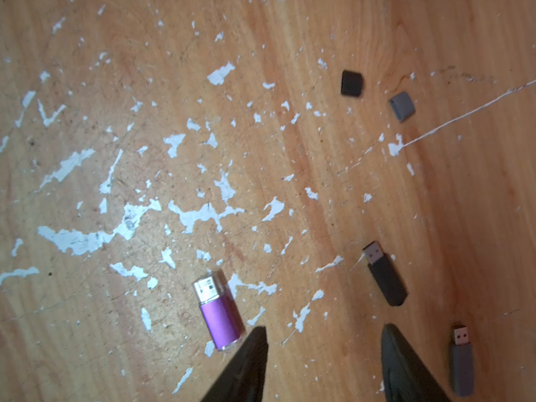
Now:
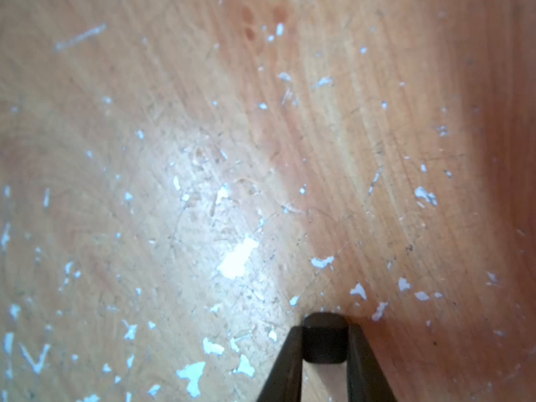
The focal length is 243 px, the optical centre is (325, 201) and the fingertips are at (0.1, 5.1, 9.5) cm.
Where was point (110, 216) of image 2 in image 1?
[143, 31]
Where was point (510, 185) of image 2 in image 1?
[358, 68]
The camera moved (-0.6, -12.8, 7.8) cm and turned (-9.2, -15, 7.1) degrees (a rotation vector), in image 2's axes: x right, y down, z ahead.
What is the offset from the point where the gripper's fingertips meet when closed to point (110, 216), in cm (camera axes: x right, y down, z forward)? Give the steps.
In image 1: (143, 31)
Lens distortion: small, but non-square pixels can throw off triangulation
Depth ≈ 9.8 cm
Right of the camera = (x − centre x) × depth / focal length = (110 − 325) × 9.8 / 243 = -8.7 cm
Down from the camera = (y − centre y) × depth / focal length = (216 − 201) × 9.8 / 243 = 0.6 cm
From the fingertips = (right, down, depth) − fingertips = (-8.7, 0.6, 9.8) − (0.1, 5.1, 9.5) = (-8.8, -4.5, 0.3) cm
Would the fingertips close on that exact spot? no
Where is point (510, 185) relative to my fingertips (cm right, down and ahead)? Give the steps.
In image 1: (358, 68)
Lens distortion: small, but non-square pixels can throw off triangulation
Depth ≈ 8.6 cm
Right of the camera = (x − centre x) × depth / focal length = (510 − 325) × 8.6 / 243 = 6.5 cm
Down from the camera = (y − centre y) × depth / focal length = (185 − 201) × 8.6 / 243 = -0.6 cm
From the fingertips = (right, down, depth) − fingertips = (6.5, -0.6, 8.6) − (0.1, 5.1, 9.5) = (6.4, -5.7, -0.9) cm
Would the fingertips close on that exact spot? no
